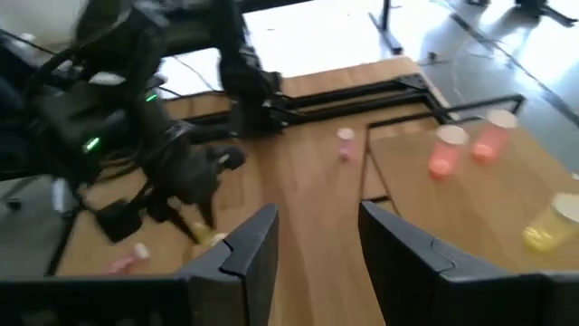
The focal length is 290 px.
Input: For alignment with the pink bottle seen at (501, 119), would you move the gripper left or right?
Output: right
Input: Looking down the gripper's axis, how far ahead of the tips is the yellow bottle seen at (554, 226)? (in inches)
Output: 4.7
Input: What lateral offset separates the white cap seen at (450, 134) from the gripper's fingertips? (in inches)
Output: right by 5.8
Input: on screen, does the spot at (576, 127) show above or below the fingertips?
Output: above
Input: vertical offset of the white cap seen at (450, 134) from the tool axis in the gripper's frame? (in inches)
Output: down by 0.9
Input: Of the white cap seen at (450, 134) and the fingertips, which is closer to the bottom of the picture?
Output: the fingertips
